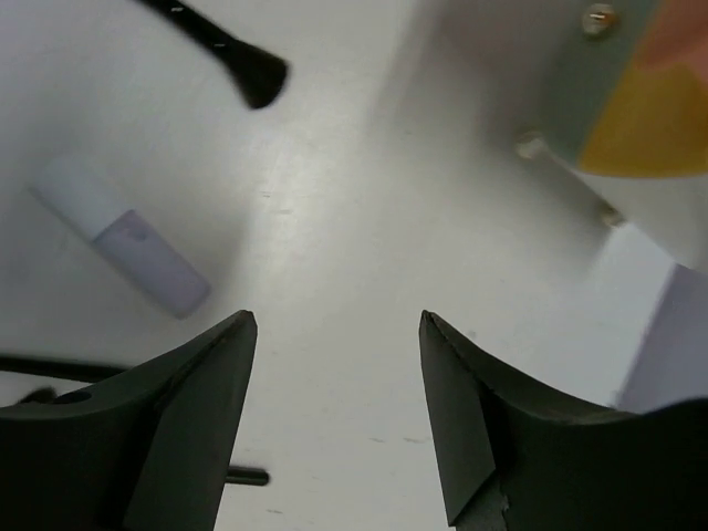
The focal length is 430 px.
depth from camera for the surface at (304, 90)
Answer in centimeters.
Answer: That's 30.3 cm.
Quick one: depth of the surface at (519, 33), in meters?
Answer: Maybe 0.351 m.
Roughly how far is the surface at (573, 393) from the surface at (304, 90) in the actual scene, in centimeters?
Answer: Looks like 40.4 cm.
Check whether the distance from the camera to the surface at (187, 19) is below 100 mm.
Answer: no
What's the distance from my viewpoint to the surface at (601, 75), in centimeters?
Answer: It's about 29.1 cm away.
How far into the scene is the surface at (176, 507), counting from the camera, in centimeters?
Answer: The camera is 8.6 cm from the surface at (176, 507).
